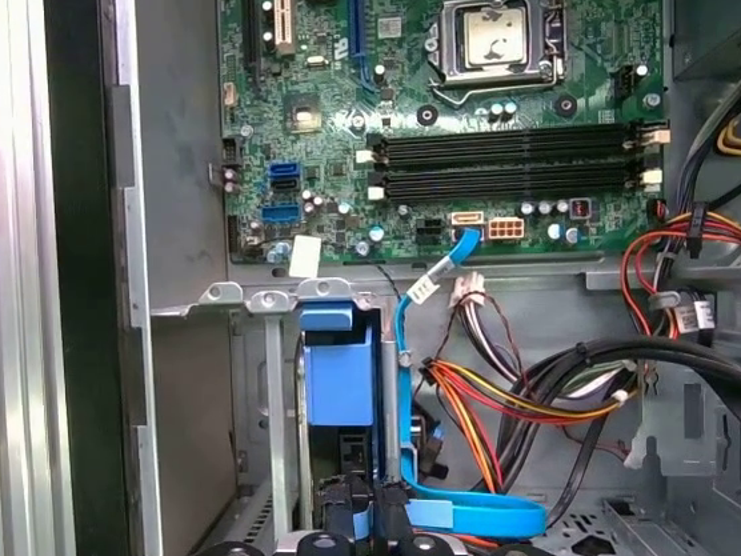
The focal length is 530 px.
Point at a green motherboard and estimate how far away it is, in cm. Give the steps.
Pixel: (403, 112)
Edge pixels: (223, 121), (665, 116)
Span in pixels = √((665 - 223)² + (121 - 116)²) = 442 px
Physical span ≈ 24.9 cm
Depth = focal length · physical span / span in pixels = 530 · 24.9 / 442 = 29.9 cm
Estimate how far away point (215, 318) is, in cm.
30.9
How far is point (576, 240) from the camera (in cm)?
28.7
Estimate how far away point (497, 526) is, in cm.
16.3
